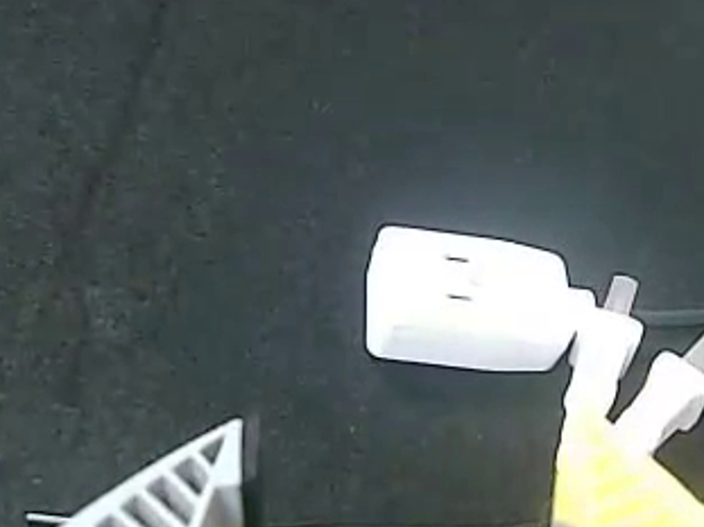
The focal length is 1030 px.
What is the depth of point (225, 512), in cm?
11.3
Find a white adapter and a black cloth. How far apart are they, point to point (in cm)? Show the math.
White adapter: at (456, 299), depth ≈ 24.6 cm
Black cloth: at (32, 78), depth ≈ 29.7 cm
Gap in the image plane ≈ 13.1 cm
Depth gap = 29.7 - 24.6 = 5.1 cm
Distance = √(gap in the image plane² + depth gap²) = √(13.1² + 5.1²) = 14.1 cm
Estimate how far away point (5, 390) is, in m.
0.238
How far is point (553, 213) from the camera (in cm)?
29.2
